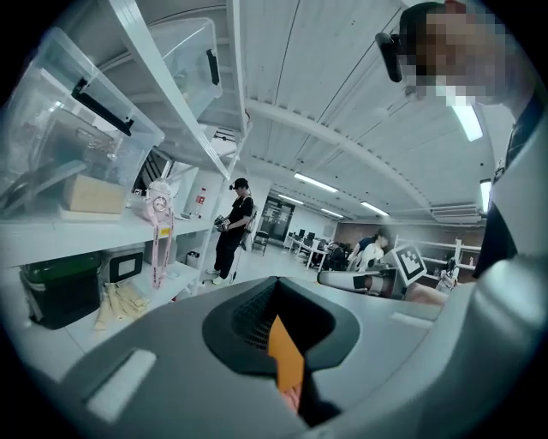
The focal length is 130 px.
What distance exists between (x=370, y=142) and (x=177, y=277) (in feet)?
9.767

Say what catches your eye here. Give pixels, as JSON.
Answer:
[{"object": "orange cushion", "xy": [287, 364]}]

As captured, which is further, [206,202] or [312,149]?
[206,202]

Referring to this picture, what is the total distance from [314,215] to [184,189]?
4.869 metres

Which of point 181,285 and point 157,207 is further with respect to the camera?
point 181,285

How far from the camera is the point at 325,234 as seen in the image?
5.312m

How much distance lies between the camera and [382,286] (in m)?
0.164

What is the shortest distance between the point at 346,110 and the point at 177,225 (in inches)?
87.96

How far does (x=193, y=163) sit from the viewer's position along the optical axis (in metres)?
0.902

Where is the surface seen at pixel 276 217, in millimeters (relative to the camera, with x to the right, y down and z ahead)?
(-7, 81, 5251)

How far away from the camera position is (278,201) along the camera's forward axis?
5.262m

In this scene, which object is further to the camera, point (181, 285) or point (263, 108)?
point (263, 108)

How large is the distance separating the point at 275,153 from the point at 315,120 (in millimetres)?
1538

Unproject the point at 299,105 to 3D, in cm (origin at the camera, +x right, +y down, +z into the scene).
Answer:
(34.0, -162.7, 155.8)

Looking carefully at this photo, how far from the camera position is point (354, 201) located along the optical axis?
419.8 centimetres

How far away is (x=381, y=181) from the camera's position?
258.4cm

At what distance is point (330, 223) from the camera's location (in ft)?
17.561

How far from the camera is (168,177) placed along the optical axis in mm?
950
